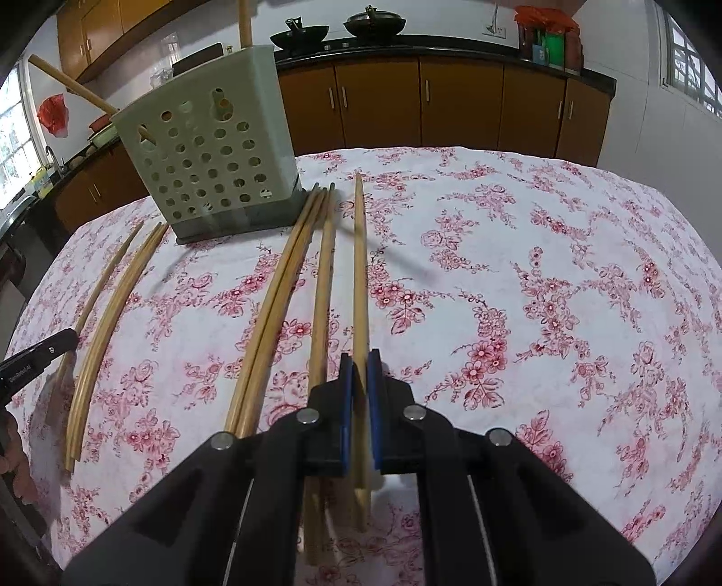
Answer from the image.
farther from viewpoint the spot at pixel x=182, y=267 vs the spot at pixel x=307, y=350	spot at pixel x=182, y=267
farther from viewpoint the spot at pixel x=373, y=319 vs the spot at pixel x=381, y=92	spot at pixel x=381, y=92
farther from viewpoint the spot at pixel x=446, y=307 vs the spot at pixel x=136, y=292	spot at pixel x=136, y=292
viewer distance to the spot at pixel x=549, y=244 (millimeters)	179
est. distance the spot at pixel x=307, y=350 to the spot at pixel x=373, y=319 (millimeters)	39
